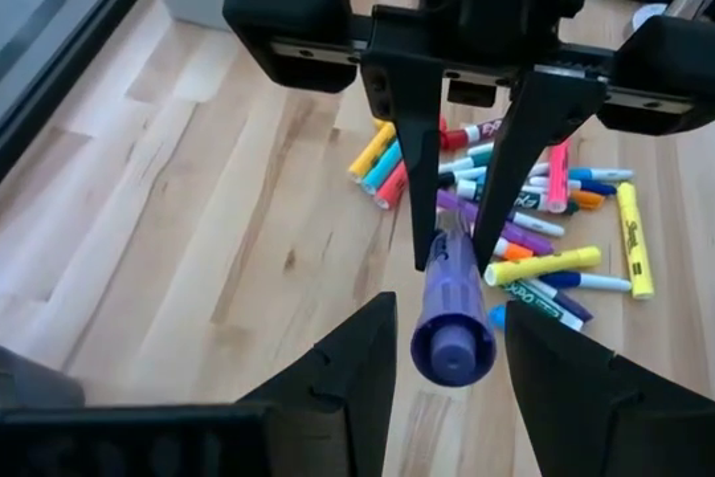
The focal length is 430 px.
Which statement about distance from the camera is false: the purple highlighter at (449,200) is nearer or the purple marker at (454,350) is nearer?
the purple highlighter is nearer
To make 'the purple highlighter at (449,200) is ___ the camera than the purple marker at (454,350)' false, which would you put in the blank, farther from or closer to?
closer to
